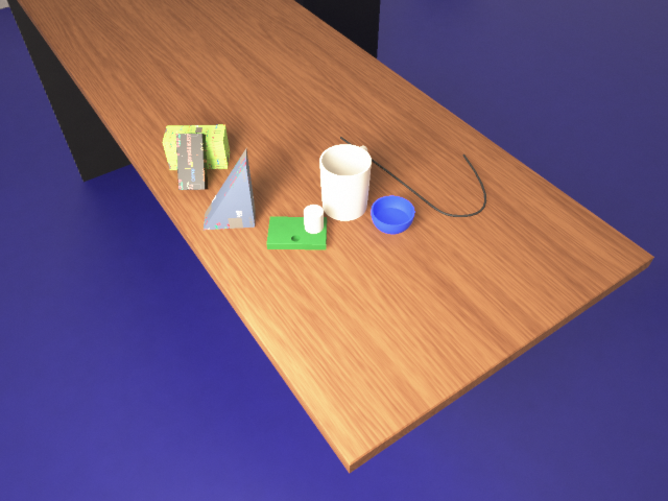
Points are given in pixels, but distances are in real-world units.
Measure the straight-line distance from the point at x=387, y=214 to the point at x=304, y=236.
0.159 m.
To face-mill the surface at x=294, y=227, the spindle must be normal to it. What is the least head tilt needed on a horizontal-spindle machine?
90°.
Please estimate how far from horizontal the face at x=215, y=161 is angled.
90°.
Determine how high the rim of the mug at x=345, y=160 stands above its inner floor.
0.100 m.
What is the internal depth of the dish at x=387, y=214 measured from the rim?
0.023 m.
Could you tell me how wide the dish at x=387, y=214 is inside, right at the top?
0.070 m.
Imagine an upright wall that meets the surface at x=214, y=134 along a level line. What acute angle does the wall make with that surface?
90°.
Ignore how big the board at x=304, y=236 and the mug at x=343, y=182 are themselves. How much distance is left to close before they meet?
0.014 m.
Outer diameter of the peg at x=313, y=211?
0.033 m.
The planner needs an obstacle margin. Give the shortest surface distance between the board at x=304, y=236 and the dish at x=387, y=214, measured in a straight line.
0.077 m.
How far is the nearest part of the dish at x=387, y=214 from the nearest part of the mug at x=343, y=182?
0.014 m.
